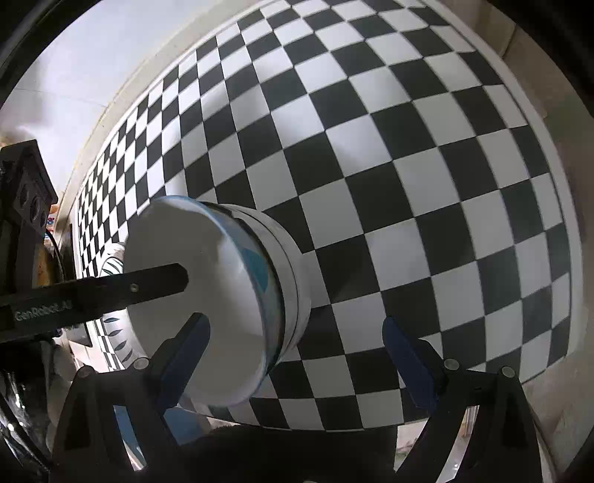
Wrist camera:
Between point (x=147, y=413) and point (x=231, y=125), the one lying at greater depth is point (x=231, y=125).
Checking point (x=303, y=114) against point (x=377, y=92), the farther from the camera turns out to be point (x=303, y=114).
In the comparison between point (x=143, y=201) and point (x=260, y=197), the closer to the camera is point (x=260, y=197).
